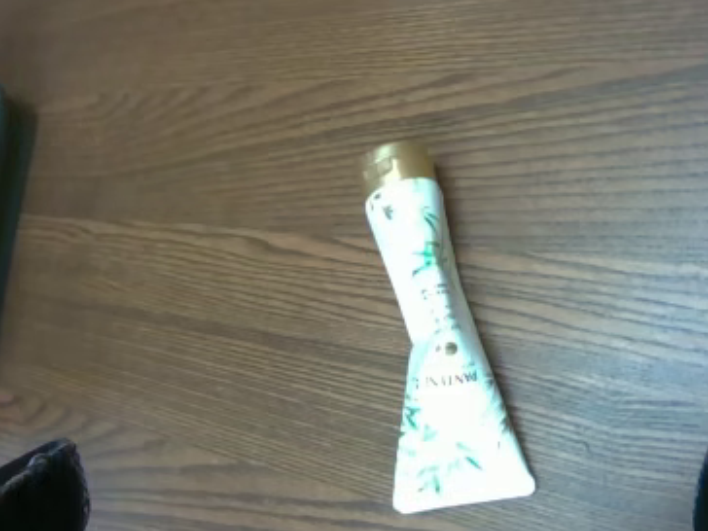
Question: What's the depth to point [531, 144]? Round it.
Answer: About 15 in.

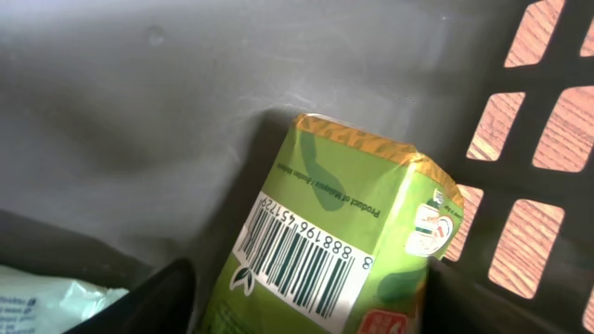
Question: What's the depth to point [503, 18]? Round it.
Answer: About 4 in.

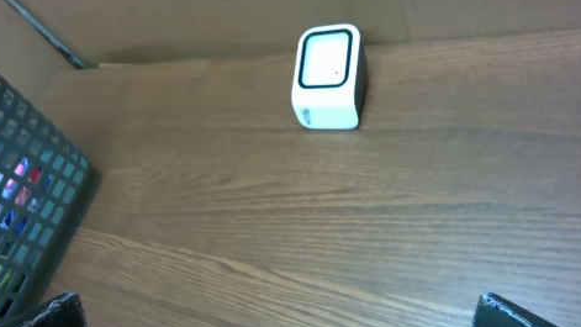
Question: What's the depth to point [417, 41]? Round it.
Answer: About 24 in.

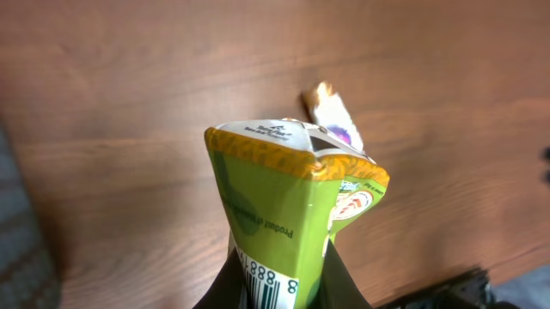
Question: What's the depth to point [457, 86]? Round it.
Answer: About 24 in.

